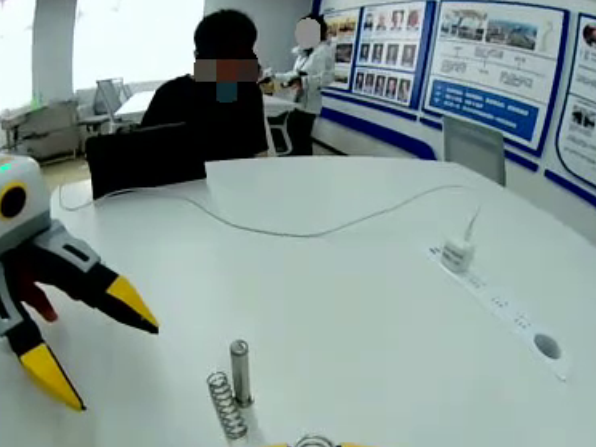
Question: How far from the camera would you say the spot at (249, 271) is? Use centimetres. Tell me briefly.
Answer: Somewhere near 36.9 cm.

Question: What is the true 3D distance from the spot at (249, 271) to the spot at (257, 417)? Use centimetres. Tell me briefly.
Answer: I get 18.4 cm.

Question: Length of the straight line joining the spot at (180, 63) and the spot at (60, 314)? Use centimetres. Tell me briefly.
Answer: About 434.9 cm.

Question: Checking: how far is the spot at (257, 417) from my camera right now? Use centimetres. Tell me briefly.
Answer: Close to 20.5 cm.

Question: Range to the spot at (361, 32)? Use centimetres. Tell me briefly.
Answer: 325.5 cm.

Question: Which one is less deep in the scene, the spot at (390, 221) or the spot at (180, 63)? Tell me briefly.
Answer: I'd say the spot at (390, 221).

